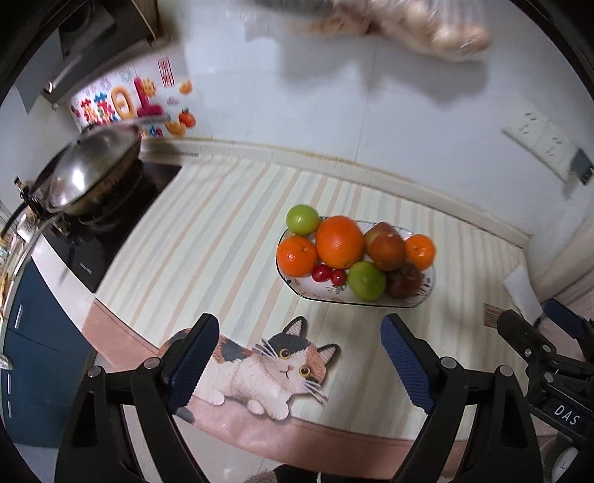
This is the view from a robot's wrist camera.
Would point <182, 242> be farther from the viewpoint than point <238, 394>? yes
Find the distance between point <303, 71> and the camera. around 0.317 meters
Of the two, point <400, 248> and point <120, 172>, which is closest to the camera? point <400, 248>
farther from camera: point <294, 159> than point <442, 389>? yes
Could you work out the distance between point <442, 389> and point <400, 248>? around 0.255 meters
